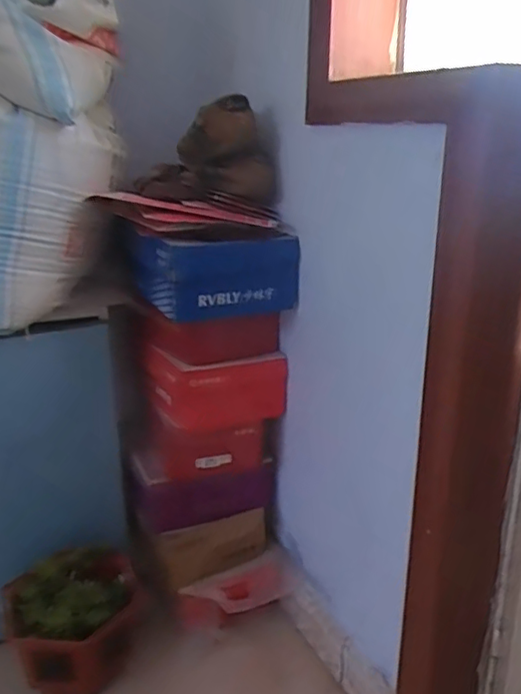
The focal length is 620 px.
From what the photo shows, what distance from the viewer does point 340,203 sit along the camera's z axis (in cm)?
95.3

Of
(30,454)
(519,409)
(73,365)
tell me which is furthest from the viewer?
(30,454)

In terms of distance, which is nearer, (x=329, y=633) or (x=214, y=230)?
(x=214, y=230)

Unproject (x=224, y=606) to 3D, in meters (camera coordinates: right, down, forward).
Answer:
(-0.065, 0.475, 1.144)

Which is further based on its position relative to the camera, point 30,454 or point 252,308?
point 30,454

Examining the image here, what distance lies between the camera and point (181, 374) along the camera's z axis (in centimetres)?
101.1

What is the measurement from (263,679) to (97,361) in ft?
2.13

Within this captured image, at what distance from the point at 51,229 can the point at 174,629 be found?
2.360 ft

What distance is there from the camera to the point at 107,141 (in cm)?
96.4

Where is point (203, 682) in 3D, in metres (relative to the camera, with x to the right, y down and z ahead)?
(-0.093, 0.550, 1.029)

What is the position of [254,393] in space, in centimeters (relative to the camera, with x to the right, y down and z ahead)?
(-1.0, 8.2, 107.8)

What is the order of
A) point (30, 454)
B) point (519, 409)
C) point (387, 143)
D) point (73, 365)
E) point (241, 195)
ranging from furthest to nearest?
1. point (30, 454)
2. point (73, 365)
3. point (241, 195)
4. point (387, 143)
5. point (519, 409)

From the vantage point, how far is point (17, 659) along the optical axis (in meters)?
1.05

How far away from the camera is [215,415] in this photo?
1.06 meters

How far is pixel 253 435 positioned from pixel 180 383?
17.6 centimetres

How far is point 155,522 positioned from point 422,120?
2.589ft

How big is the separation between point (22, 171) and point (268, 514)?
2.379ft

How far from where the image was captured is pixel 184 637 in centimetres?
111.4

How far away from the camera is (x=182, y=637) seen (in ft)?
3.65

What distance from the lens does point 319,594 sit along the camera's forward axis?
1.09 meters

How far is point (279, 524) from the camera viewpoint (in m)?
1.17

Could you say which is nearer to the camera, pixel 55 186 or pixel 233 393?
pixel 55 186

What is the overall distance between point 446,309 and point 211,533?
65.0 cm
